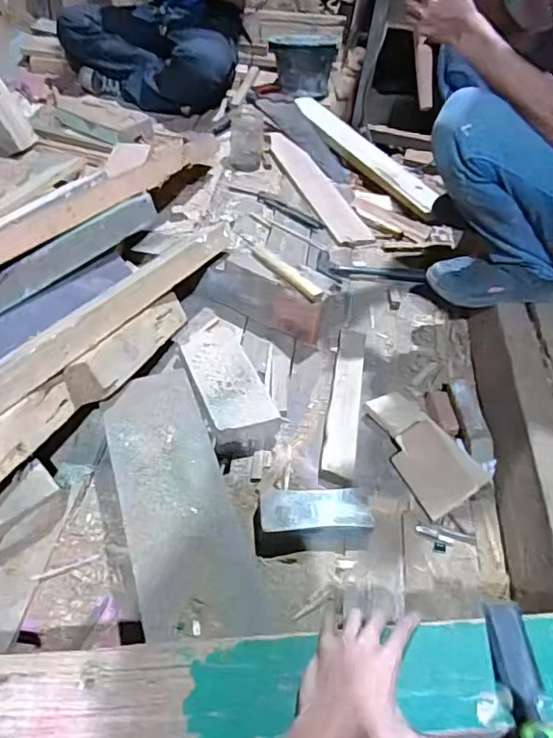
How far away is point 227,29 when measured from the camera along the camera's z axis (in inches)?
82.50

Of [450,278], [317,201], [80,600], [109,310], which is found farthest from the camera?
[317,201]

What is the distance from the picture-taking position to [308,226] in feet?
4.921

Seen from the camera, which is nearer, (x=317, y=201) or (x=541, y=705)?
(x=541, y=705)

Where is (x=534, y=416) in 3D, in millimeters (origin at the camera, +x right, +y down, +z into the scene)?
(412, 76, 865)

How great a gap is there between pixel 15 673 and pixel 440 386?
837 mm

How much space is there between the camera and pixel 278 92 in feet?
6.585

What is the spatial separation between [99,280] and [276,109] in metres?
1.243

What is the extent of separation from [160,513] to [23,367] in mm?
283

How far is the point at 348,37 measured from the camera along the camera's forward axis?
2479 mm

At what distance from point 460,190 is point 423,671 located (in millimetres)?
689

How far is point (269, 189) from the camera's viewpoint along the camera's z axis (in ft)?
5.379

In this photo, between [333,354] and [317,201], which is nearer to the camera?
[333,354]

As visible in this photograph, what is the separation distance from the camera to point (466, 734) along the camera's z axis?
49.1 centimetres

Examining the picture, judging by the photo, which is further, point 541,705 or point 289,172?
point 289,172

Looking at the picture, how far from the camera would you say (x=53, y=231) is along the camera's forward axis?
935mm

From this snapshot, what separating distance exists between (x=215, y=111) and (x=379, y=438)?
62.73 inches

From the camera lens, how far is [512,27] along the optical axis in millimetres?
1056

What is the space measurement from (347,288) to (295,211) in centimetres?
37.8

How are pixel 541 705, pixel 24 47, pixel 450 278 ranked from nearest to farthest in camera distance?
pixel 541 705
pixel 450 278
pixel 24 47

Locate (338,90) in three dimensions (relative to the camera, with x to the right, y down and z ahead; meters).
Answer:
(0.254, -1.139, 2.209)

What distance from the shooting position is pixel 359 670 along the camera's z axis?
0.495 meters

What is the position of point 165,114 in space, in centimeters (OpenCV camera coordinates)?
(-41.8, -95.7, 203.1)
